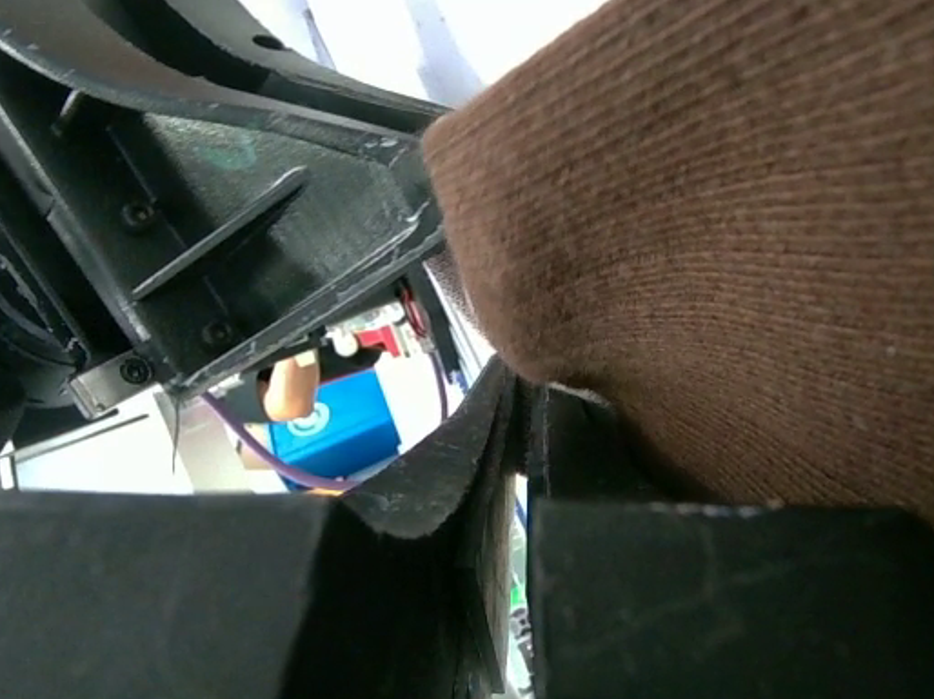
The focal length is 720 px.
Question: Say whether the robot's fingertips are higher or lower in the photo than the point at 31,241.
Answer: Lower.

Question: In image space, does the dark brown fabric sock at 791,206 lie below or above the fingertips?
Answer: Above.

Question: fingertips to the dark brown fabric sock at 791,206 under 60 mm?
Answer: No.

